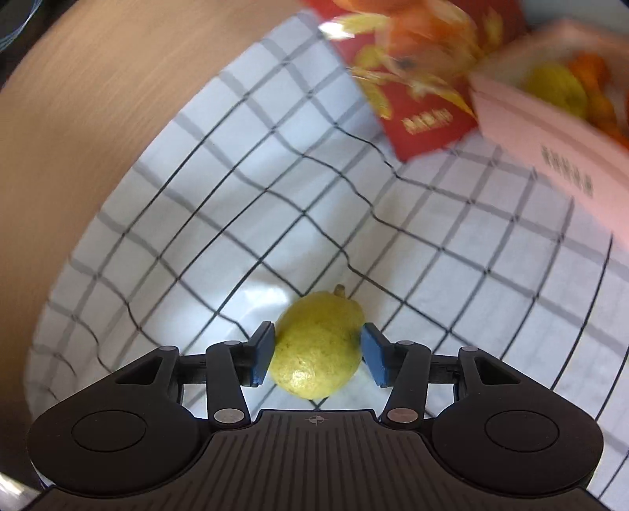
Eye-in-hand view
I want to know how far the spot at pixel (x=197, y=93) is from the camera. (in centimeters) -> Approximately 18.1 centimeters
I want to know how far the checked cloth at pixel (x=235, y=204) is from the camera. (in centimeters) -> Approximately 21.8 centimeters
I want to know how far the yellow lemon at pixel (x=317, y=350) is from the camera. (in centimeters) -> Approximately 13.9 centimeters
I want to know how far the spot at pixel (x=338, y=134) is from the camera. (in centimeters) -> Approximately 24.9 centimeters
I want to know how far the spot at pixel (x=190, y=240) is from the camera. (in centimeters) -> Approximately 20.6 centimeters
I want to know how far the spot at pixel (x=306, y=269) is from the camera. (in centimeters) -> Approximately 20.8 centimeters
